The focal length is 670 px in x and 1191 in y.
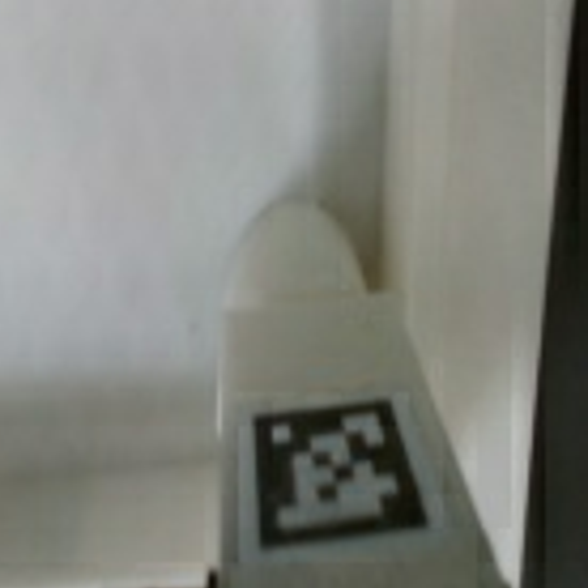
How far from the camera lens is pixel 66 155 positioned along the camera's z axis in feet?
0.474

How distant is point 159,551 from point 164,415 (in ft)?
0.066

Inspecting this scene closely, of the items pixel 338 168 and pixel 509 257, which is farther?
pixel 338 168

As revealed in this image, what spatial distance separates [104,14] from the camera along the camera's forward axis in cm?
13.9

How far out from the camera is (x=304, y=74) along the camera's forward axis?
146mm

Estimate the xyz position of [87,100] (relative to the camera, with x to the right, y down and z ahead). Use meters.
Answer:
(-0.043, -0.023, 0.143)

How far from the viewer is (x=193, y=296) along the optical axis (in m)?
0.154

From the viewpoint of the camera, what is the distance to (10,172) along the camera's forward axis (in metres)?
0.144

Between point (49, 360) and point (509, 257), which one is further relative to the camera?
point (49, 360)

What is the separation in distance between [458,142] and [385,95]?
27mm

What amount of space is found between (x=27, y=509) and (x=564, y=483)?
133 mm

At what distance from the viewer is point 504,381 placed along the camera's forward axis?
0.446ft

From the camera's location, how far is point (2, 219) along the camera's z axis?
0.146m

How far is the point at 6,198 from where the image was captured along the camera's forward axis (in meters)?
0.145

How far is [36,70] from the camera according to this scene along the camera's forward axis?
140 millimetres

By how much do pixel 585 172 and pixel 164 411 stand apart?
104 millimetres

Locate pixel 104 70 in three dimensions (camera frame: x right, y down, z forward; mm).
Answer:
(-40, -26, 142)

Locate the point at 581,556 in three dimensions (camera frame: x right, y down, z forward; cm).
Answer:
(7.8, 4.0, 18.1)
